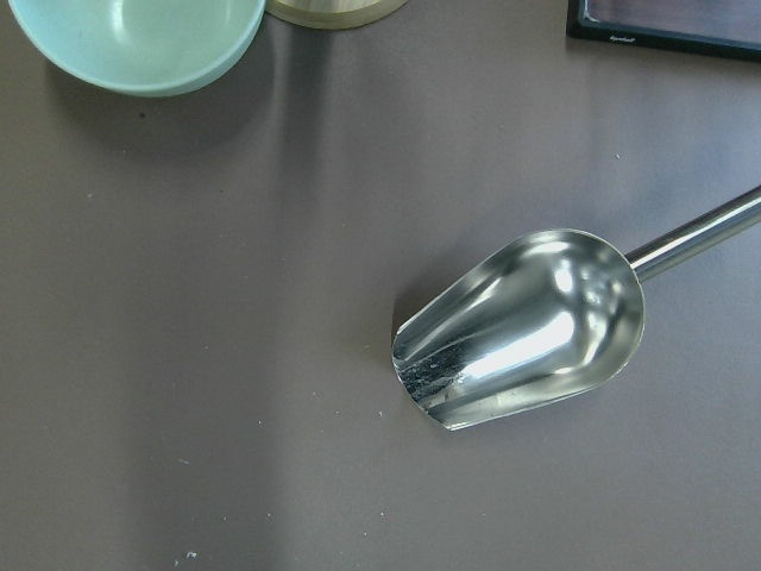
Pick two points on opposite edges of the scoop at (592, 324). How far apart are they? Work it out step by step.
Actual span ≈ 9.8 cm
Endpoints: (561, 229), (610, 377)
Span in pixels = √((610 − 561)² + (377 − 229)²) = 156 px
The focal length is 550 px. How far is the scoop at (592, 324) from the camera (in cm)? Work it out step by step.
Depth = focal length × actual span ÷ span in pixels = 550 × 9.8 ÷ 156 = 34.6 cm
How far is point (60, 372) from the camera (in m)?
0.364
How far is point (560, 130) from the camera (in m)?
0.388
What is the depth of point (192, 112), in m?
0.375
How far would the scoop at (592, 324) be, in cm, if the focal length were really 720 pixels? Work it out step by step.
Depth = focal length × actual span ÷ span in pixels = 720 × 9.8 ÷ 156 = 45.2 cm
